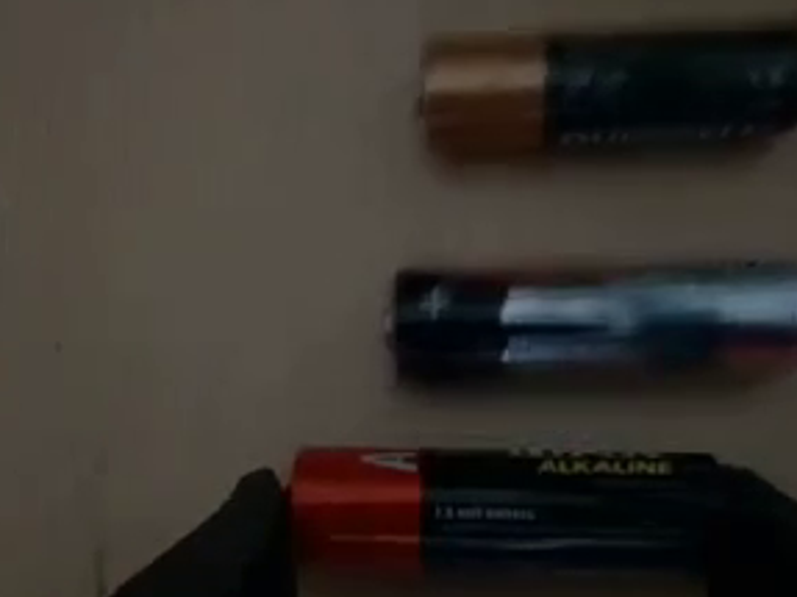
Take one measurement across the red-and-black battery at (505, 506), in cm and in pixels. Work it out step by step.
True span ≈ 1.2 cm
Endpoints: (504, 561), (506, 453)
Apparent span = √((506 - 504)² + (561 - 453)²) = 108 px
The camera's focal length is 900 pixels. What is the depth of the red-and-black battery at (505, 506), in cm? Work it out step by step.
Distance = focal length × true span / apparent span = 900 × 1.2 / 108 = 10.0 cm
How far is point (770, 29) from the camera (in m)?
0.108
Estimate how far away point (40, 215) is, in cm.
11.8
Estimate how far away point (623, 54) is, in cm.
10.6
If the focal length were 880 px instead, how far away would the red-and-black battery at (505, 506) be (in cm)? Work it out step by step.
Distance = focal length × true span / apparent span = 880 × 1.2 / 108 = 9.8 cm
